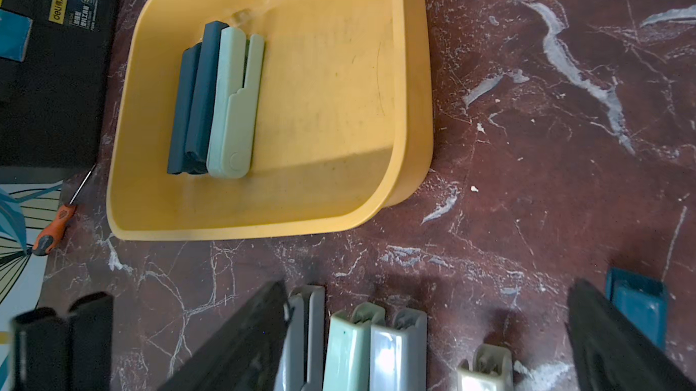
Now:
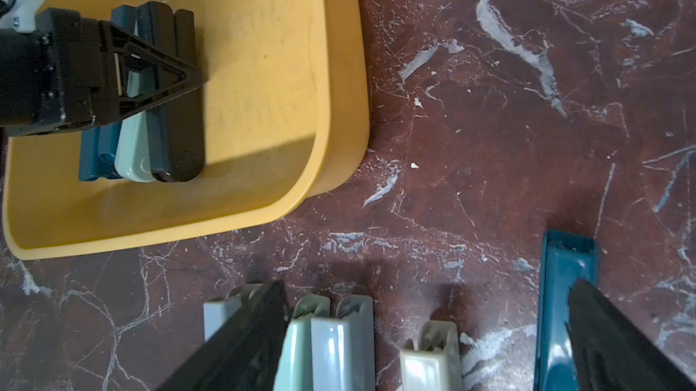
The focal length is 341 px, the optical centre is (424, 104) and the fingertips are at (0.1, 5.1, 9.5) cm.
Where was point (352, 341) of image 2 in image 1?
[409, 354]
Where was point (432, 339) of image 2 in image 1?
[487, 362]
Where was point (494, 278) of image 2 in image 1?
[552, 309]
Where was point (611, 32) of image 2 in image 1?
[686, 72]
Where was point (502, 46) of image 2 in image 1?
[569, 79]
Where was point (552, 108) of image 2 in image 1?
[619, 145]
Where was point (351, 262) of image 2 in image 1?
[407, 276]
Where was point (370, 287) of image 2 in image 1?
[424, 303]
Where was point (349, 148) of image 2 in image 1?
[417, 165]
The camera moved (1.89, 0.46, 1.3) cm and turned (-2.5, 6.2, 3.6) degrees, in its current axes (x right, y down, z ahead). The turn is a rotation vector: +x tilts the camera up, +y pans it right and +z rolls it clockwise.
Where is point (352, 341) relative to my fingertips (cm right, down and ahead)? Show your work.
Same point in image 1: (409, 354)
Lens distortion: small
Without the rotation = (409, 354) rotated by (2.5, -6.2, -3.6) degrees = (388, 335)
Disparity in x = 388 - 352 = 36 px
Pixels from centre = 388 - 424 = -36 px
Depth = (focal length * move right - pixels from centre * move ahead) / disparity = (341 * 1.89 - (-36) * 1.3) / 36 = (644.49 - (-46.8)) / 36 = 691.29 / 36 = 19.2 cm
Right of the camera: about -4.0 cm
Down from the camera: about 12.5 cm
From the fingertips = (right, down, depth) - fingertips = (-4.0, 12.5, 19.2) - (0.1, 5.1, 9.5) = (-4.1, 7.4, 9.7) cm
Between the fingers? no
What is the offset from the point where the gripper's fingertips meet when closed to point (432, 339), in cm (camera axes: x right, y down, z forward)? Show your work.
Same point in image 1: (487, 362)
Lens distortion: small
Without the rotation = (487, 362) rotated by (2.5, -6.2, -3.6) degrees = (463, 332)
Disparity in x = 463 - 432 = 31 px
Pixels from centre = 463 - 424 = 39 px
Depth = (focal length * move right - pixels from centre * move ahead) / disparity = (341 * 1.89 - 39 * 1.3) / 31 = (644.49 - 50.7) / 31 = 593.79 / 31 = 19.2 cm
Right of the camera: about 0.5 cm
Down from the camera: about 12.4 cm
From the fingertips = (right, down, depth) - fingertips = (0.5, 12.4, 19.2) - (0.1, 5.1, 9.5) = (0.4, 7.3, 9.7) cm
Between the fingers? no
